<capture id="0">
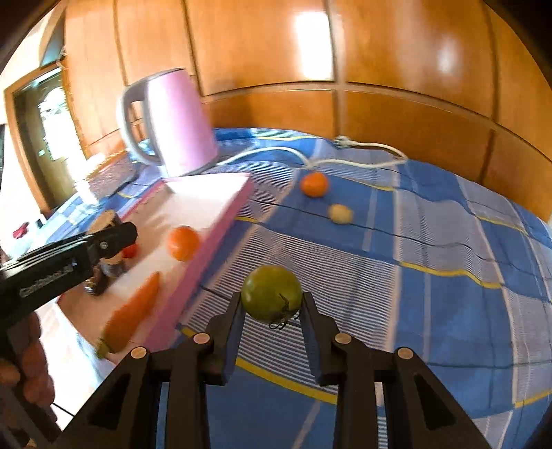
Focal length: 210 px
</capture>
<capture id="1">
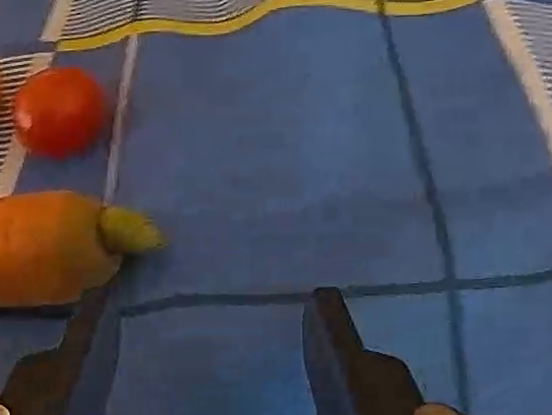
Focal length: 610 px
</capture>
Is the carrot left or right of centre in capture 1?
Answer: left
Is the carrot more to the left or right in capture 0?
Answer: left
